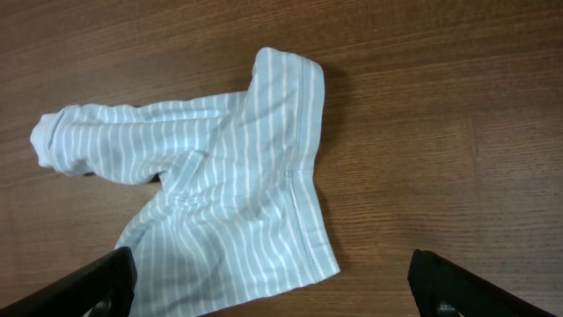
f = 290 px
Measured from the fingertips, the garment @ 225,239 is 16.4 cm away.
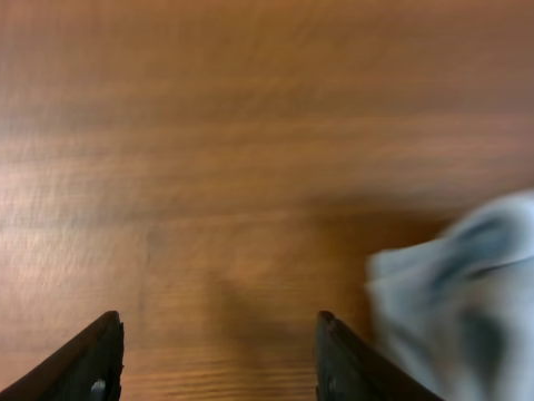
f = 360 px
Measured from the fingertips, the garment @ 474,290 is 13.4 cm away.
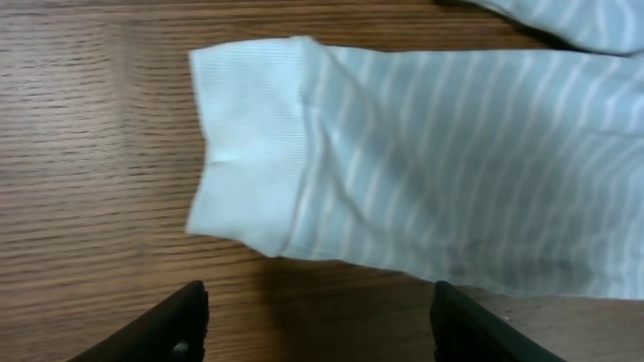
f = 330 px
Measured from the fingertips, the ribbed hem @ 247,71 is 7.2 cm away.
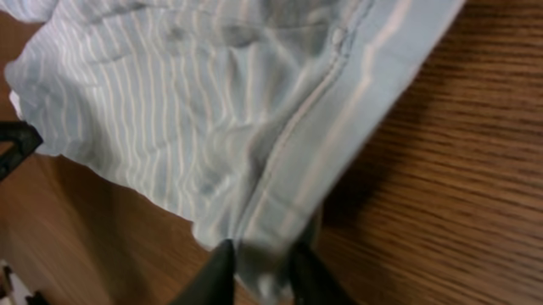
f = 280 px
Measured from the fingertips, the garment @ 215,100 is 6.3 cm away.
